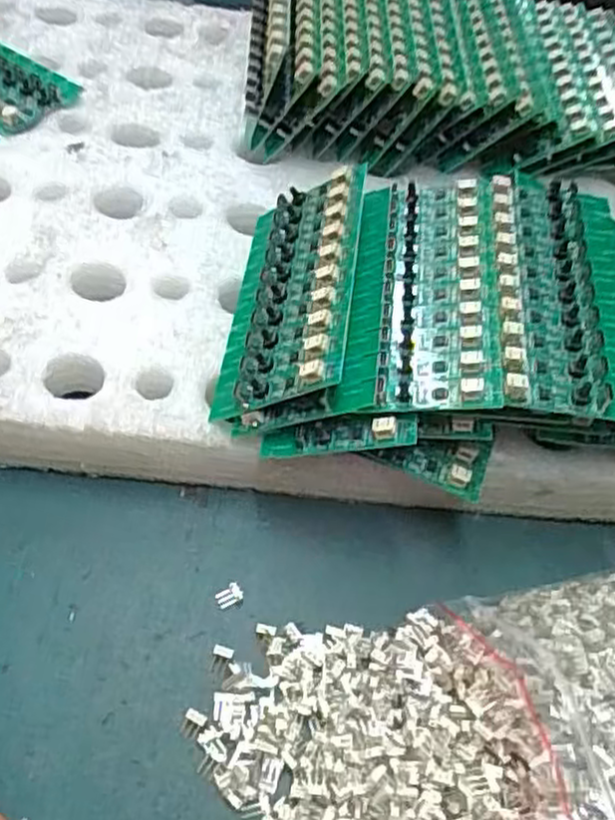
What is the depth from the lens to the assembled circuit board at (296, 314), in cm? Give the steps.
Edge pixels: (330, 176), (267, 427)
True span parallel to the image plane ≈ 11.6 cm
Span in the image = √((330 - 267)² + (427 - 176)²) = 259 px
Focal length ≈ 740 px
Depth = focal length · true span / span in the image = 740 · 11.6 / 259 = 33.1 cm
